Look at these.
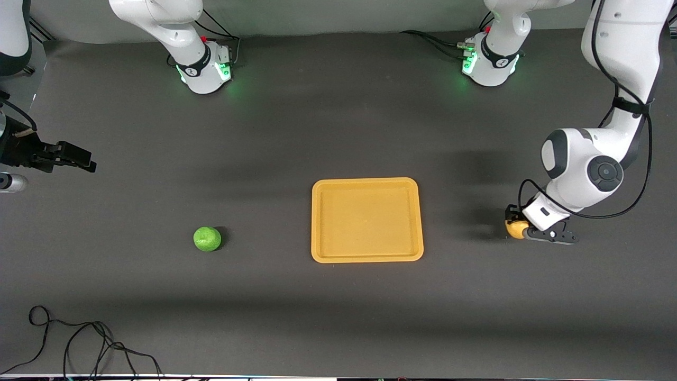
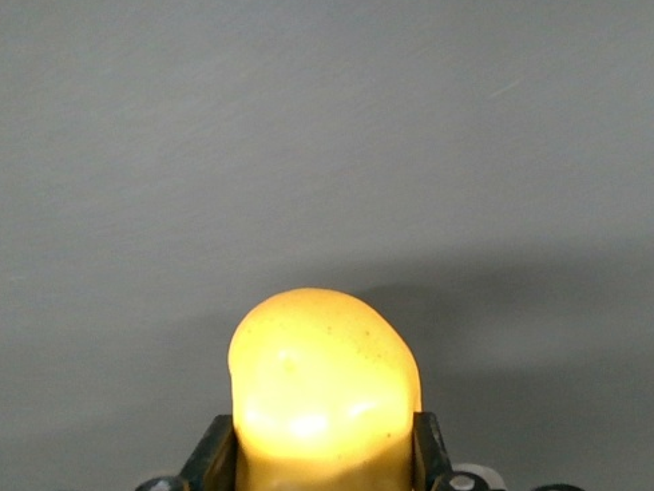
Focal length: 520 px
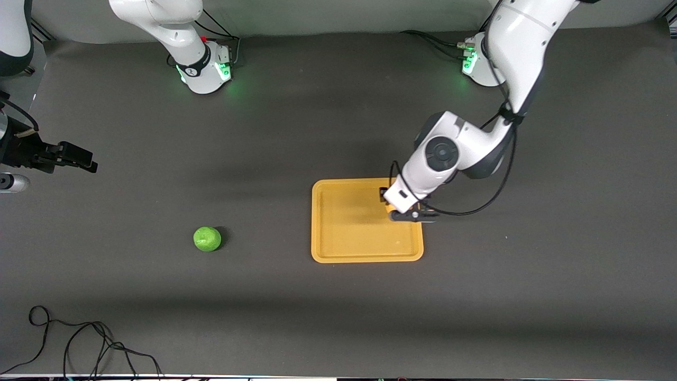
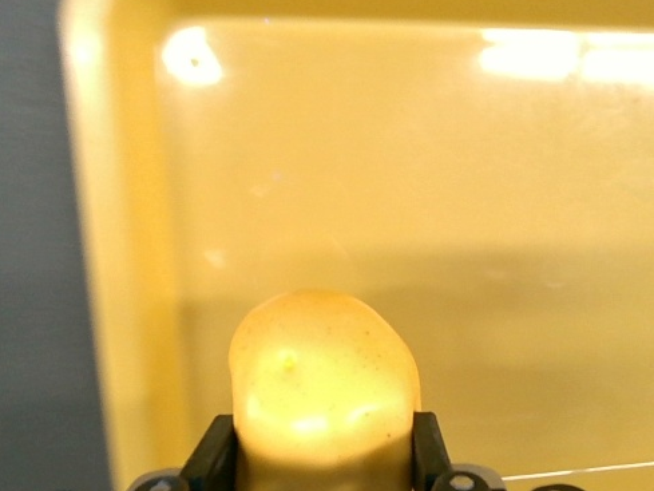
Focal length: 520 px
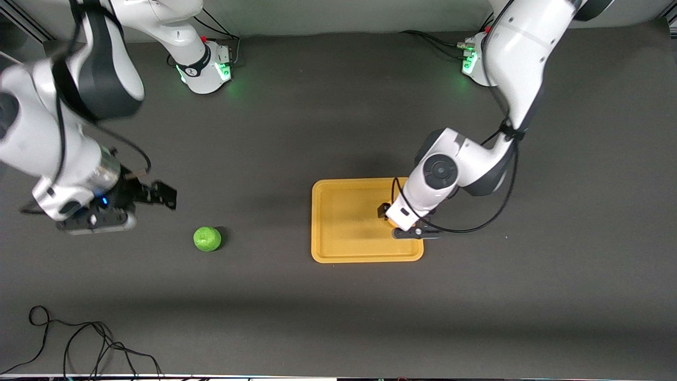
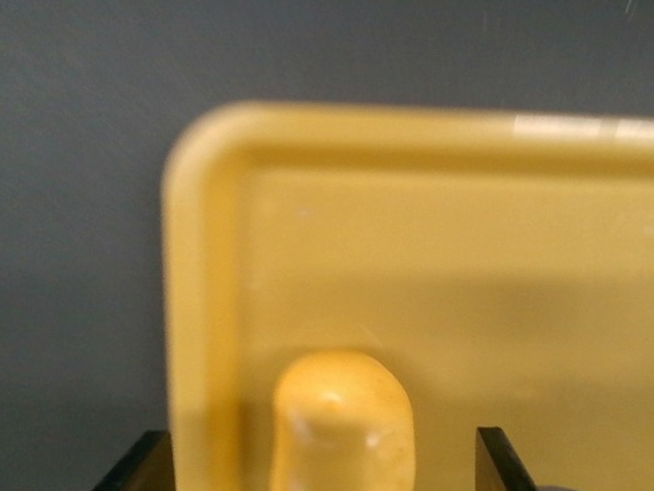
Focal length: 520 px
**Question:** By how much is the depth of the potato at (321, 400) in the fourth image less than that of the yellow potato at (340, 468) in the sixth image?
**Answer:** 2.9 inches

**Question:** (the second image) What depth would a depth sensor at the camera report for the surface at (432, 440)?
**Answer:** Approximately 5.4 inches

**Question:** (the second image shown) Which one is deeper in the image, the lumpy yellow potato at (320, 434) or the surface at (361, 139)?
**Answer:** The surface at (361, 139)

